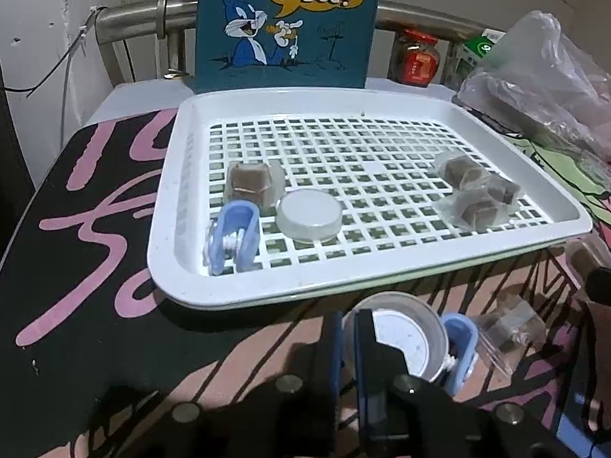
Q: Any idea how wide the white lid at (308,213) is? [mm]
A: 38 mm wide.
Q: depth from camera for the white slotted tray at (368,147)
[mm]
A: It's 300 mm away.
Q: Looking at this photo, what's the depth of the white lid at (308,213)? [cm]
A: Around 19.4 cm.
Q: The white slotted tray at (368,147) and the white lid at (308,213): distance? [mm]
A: My estimate is 132 mm.
